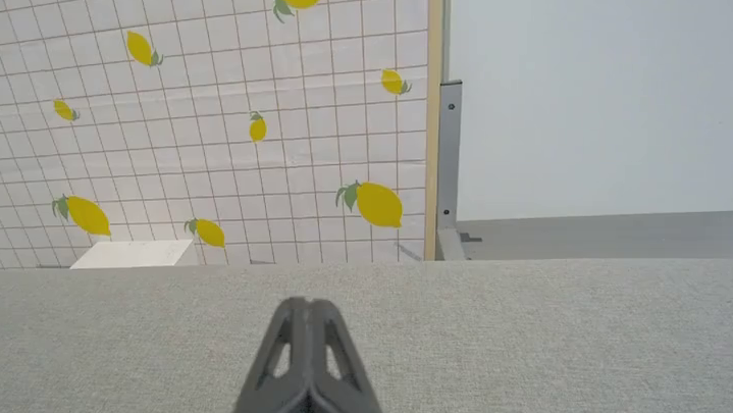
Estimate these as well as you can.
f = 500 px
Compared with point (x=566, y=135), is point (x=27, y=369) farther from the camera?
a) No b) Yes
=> a
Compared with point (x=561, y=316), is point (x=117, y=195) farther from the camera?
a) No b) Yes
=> b
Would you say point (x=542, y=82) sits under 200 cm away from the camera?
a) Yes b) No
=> a
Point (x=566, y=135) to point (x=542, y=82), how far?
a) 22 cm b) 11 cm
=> b
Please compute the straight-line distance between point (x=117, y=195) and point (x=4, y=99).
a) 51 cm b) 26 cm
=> b
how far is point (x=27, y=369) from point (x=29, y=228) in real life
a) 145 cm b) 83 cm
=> b
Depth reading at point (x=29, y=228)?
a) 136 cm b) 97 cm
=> b
